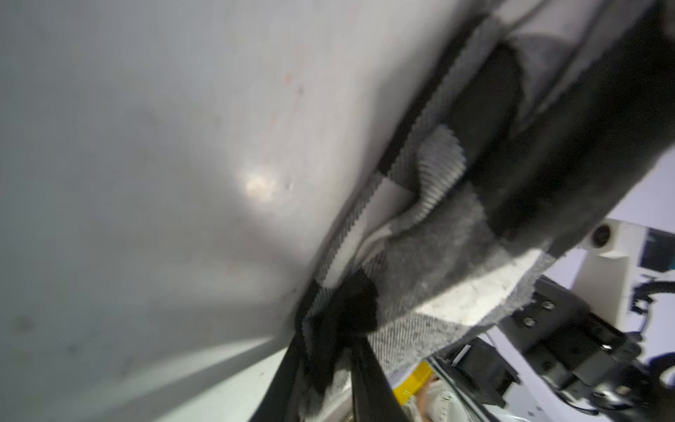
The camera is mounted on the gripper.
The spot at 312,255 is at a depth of 68 millimeters.
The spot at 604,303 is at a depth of 202 millimeters.
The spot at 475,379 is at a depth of 397 millimeters.
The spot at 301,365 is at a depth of 77 millimeters.
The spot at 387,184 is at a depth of 63 millimeters.
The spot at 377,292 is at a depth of 79 millimeters.
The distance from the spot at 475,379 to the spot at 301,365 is 462 millimeters.
